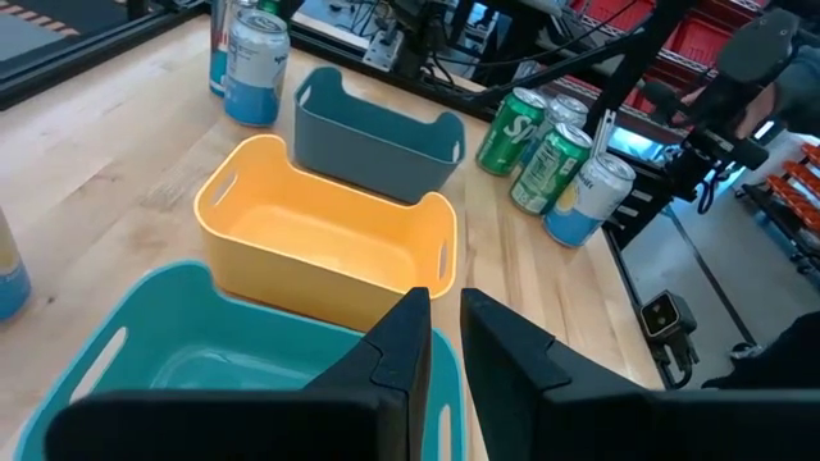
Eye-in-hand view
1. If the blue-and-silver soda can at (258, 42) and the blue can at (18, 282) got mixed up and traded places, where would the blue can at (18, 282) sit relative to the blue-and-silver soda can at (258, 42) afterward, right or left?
right
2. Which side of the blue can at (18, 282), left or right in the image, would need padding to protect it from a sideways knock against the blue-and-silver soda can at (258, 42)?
right
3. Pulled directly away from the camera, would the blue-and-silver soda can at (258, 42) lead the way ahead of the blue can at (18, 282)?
yes
